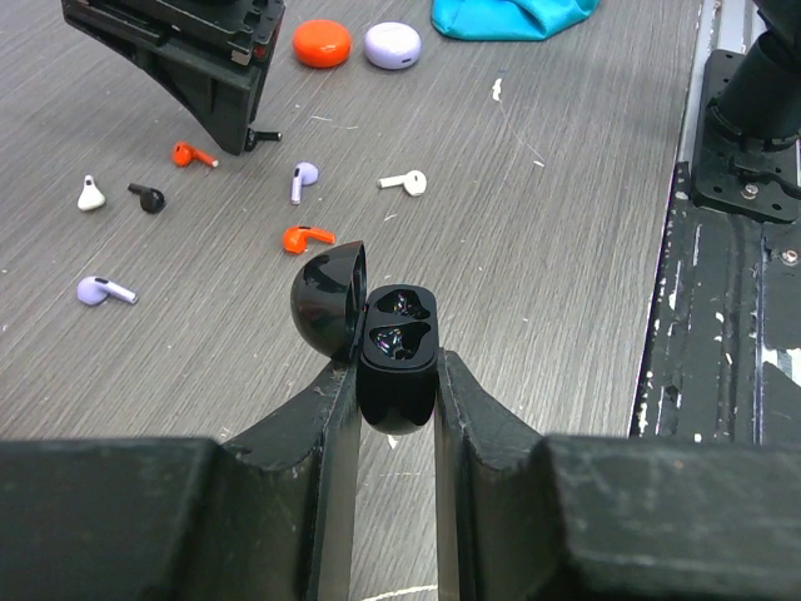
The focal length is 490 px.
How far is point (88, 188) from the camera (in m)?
0.319
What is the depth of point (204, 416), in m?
0.255
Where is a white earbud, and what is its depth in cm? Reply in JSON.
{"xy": [93, 199], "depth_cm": 31.7}
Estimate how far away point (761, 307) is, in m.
0.303
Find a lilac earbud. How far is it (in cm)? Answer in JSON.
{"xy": [93, 288], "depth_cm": 28.1}
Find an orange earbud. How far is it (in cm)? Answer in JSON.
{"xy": [295, 237], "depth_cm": 30.5}
